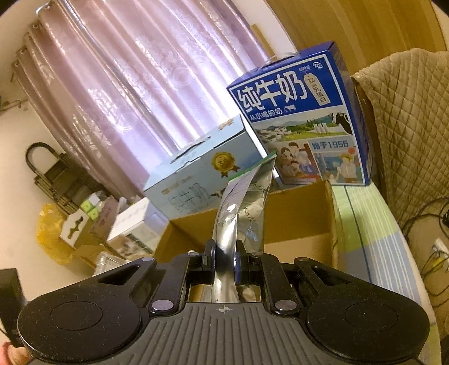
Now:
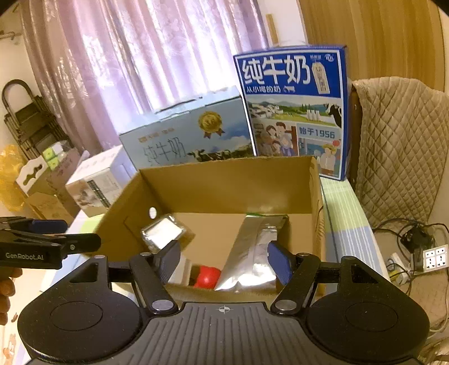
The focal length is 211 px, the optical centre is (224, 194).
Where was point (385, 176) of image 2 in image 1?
[412, 163]
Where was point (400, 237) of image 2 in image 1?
[442, 218]
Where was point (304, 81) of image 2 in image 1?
[302, 97]
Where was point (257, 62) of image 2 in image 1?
[251, 89]
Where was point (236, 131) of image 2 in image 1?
[250, 163]
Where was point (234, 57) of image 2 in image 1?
[228, 88]
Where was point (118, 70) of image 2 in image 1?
[132, 113]
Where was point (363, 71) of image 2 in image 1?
[361, 59]
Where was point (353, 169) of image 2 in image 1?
[380, 164]
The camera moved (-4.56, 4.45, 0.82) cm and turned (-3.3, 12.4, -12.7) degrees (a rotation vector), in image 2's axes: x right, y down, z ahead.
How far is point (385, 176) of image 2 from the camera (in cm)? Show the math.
Match in image 1: (412, 163)
Lens distortion: too large to triangulate
Estimated depth ≈ 44.7 cm
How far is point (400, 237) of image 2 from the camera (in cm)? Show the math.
Match in image 1: (442, 218)
Lens distortion: too large to triangulate
Estimated depth ≈ 54.7 cm
